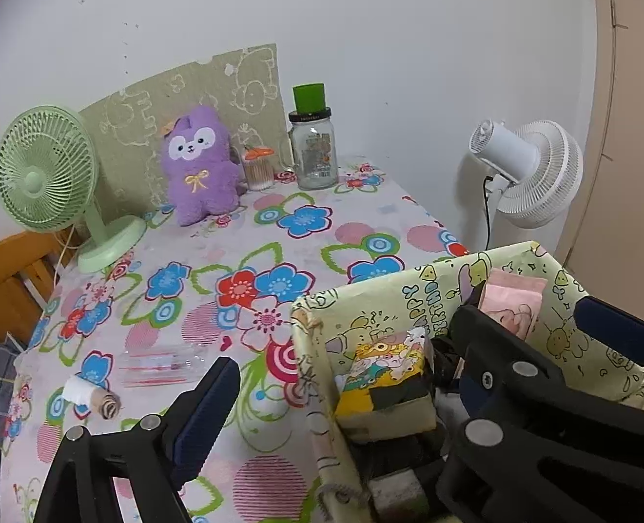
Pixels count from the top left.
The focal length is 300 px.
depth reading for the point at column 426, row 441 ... 5.5 inches.
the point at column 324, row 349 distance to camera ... 7.7 inches.
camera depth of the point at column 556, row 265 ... 6.8 inches.
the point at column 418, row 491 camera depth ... 4.5 inches.
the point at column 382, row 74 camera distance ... 22.1 inches.
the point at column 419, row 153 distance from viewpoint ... 27.4 inches.
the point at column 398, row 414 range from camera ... 5.1 inches.
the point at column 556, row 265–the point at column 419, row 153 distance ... 23.5 inches.
